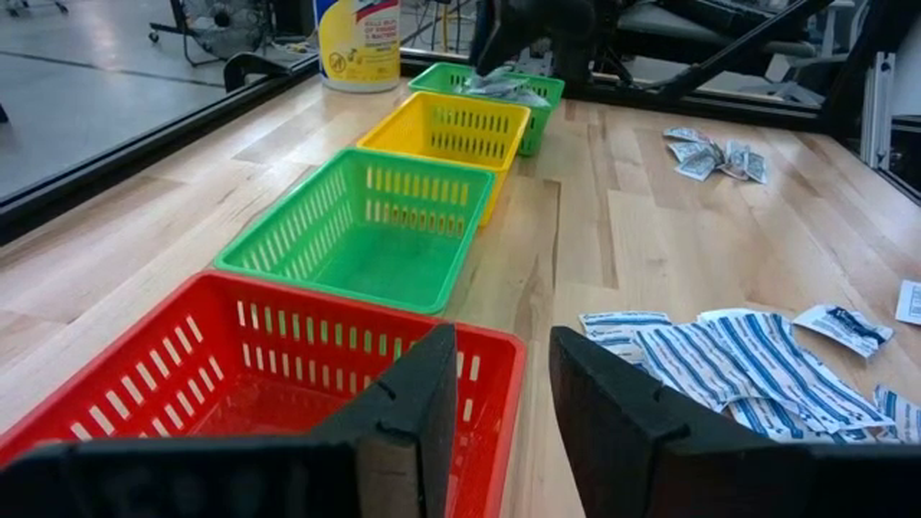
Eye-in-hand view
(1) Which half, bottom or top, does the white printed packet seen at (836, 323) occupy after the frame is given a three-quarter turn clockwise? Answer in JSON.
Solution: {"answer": "top"}
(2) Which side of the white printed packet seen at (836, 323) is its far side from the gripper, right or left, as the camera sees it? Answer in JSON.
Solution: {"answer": "right"}
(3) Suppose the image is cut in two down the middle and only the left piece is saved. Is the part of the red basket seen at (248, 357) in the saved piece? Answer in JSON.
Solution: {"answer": "yes"}
